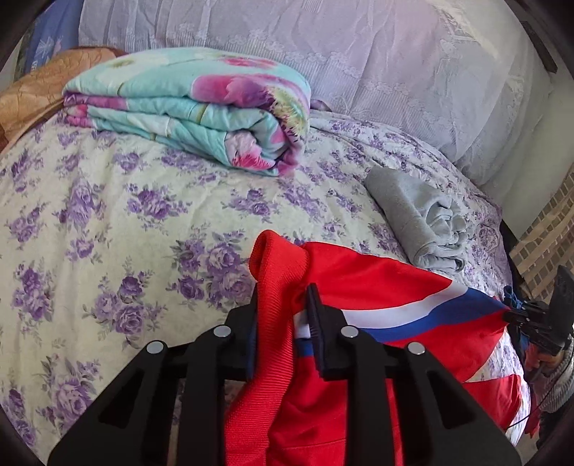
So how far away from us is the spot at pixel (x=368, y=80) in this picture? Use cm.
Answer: The depth of the spot at pixel (x=368, y=80) is 49.6cm.
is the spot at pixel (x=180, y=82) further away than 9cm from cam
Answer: Yep.
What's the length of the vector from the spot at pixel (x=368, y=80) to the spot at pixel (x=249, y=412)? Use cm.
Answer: The 3D distance between the spot at pixel (x=368, y=80) and the spot at pixel (x=249, y=412) comes to 73.3cm.
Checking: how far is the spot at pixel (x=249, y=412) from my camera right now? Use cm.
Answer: Looking through the camera, the spot at pixel (x=249, y=412) is about 7.6cm away.
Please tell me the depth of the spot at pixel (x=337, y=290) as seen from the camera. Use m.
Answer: From where the picture was taken, the spot at pixel (x=337, y=290) is about 0.138m away.
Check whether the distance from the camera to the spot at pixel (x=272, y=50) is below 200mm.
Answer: Nope.
